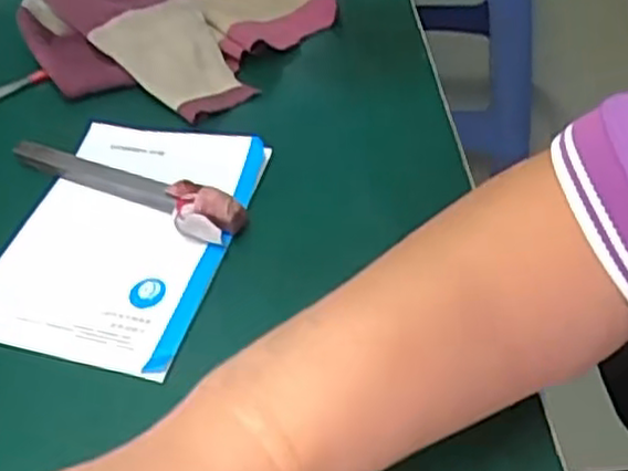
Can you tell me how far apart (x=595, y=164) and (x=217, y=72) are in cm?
23.9

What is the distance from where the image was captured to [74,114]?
456mm

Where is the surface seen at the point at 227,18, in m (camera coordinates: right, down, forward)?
(-0.051, -0.128, 0.471)

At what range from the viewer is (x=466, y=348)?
262 mm

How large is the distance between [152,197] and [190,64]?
102 mm

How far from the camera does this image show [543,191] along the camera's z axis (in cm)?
29.9

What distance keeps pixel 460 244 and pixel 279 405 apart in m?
0.095

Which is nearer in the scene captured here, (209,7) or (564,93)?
(209,7)

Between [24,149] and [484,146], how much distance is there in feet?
3.601

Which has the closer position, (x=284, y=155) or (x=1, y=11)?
(x=284, y=155)

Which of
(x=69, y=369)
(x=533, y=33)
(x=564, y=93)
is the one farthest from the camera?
(x=564, y=93)

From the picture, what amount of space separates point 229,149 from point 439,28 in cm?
130.3

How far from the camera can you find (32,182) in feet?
1.413

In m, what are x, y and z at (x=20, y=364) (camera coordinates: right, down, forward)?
(-0.126, 0.055, 0.340)

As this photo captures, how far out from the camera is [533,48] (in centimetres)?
142.0

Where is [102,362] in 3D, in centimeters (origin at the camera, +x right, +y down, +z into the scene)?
(-8.9, 5.3, 33.7)

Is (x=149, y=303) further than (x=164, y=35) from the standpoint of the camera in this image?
No

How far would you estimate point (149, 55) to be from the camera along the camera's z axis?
44.7cm

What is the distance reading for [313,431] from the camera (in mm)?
221

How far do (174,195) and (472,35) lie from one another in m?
1.379

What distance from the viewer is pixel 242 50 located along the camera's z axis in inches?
18.19

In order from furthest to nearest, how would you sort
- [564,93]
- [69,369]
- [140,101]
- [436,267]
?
[564,93] → [140,101] → [69,369] → [436,267]

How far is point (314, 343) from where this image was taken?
0.803 feet
